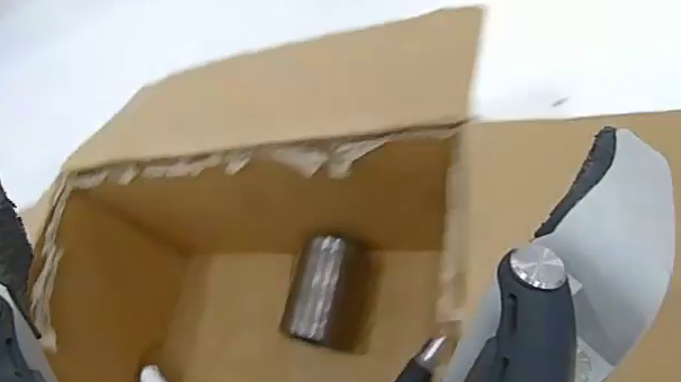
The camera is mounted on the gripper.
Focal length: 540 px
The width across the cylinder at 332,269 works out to 5.5 centimetres.
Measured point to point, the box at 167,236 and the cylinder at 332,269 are 16.0 centimetres apart.
